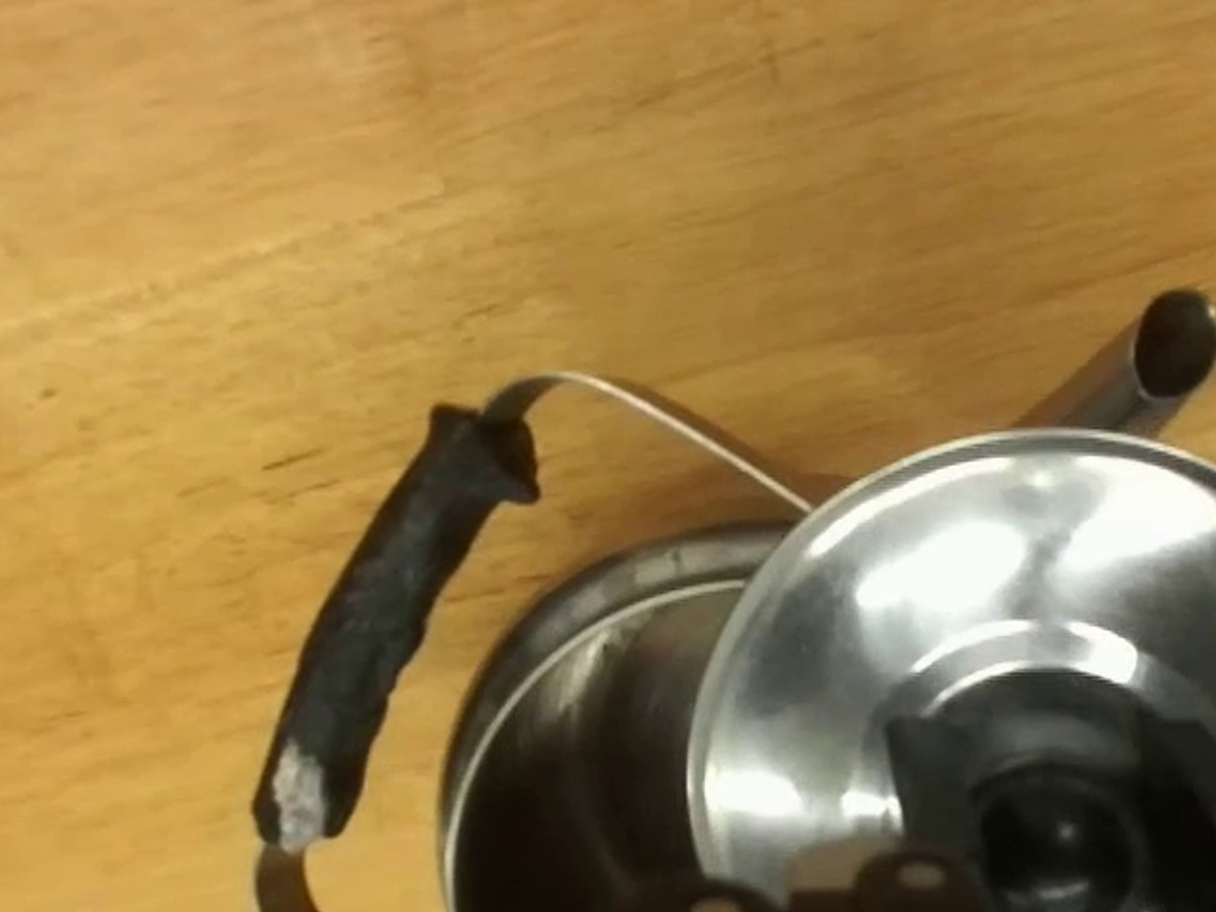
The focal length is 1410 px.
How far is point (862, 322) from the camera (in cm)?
25.6
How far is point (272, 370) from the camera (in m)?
0.265
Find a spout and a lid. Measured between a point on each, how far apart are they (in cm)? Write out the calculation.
Spout: at (1123, 395), depth ≈ 18.8 cm
Lid: at (1063, 548), depth ≈ 17.6 cm
Offset in the image plane ≈ 2.4 cm
Depth offset = 18.8 - 17.6 = 1.2 cm
Distance = √(offset in the image plane² + depth offset²) = √(2.4² + 1.2²) = 2.7 cm
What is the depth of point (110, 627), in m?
0.280
